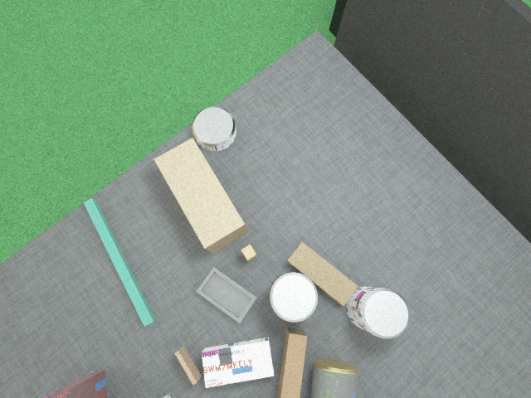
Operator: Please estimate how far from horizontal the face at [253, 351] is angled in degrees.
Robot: 0
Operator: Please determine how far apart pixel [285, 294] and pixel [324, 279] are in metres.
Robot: 0.11
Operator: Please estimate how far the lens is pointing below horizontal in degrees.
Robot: 77
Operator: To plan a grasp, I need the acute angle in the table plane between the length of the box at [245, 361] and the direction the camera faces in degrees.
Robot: 81
